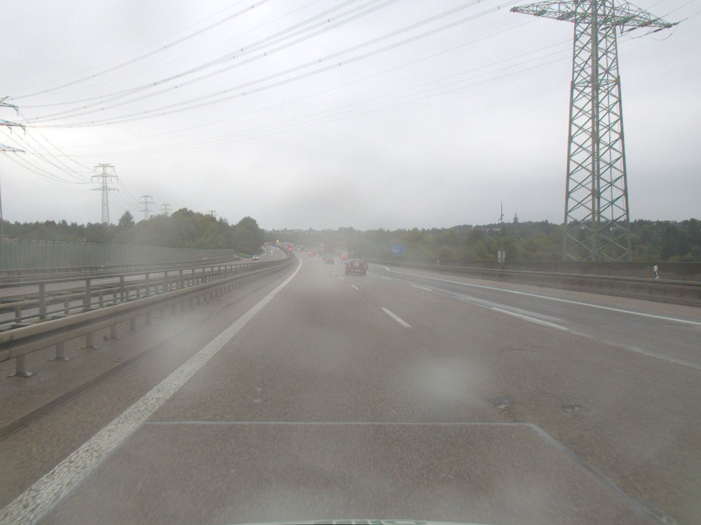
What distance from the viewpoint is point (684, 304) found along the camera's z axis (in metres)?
25.1

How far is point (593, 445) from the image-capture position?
6.05 metres

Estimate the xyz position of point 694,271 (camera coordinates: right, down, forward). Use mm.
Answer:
(14202, 328, 29588)

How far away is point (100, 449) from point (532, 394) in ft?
15.9

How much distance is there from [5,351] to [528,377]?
629 centimetres

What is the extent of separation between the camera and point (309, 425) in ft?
21.4

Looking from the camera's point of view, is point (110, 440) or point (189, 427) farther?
point (189, 427)

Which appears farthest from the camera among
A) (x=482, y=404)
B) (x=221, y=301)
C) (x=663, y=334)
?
(x=221, y=301)

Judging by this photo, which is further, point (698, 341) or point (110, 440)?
point (698, 341)

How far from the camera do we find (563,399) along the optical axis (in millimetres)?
7920

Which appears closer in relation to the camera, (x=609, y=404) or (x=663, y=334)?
(x=609, y=404)

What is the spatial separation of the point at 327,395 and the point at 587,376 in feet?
12.3

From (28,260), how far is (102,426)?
61086mm

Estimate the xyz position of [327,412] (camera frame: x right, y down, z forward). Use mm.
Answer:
(-238, 1455, 7209)

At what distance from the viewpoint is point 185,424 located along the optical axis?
21.3 ft

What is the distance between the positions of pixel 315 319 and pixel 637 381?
976 centimetres

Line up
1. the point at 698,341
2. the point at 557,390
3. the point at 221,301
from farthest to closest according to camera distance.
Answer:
the point at 221,301 → the point at 698,341 → the point at 557,390

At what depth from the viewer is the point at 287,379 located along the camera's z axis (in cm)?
902

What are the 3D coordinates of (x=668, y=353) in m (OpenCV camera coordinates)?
(5.37, 1.47, 12.10)

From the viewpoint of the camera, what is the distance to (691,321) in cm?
1796

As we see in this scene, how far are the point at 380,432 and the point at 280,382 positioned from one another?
2652 millimetres

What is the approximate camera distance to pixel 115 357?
10240mm

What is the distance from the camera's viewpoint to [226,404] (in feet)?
24.3
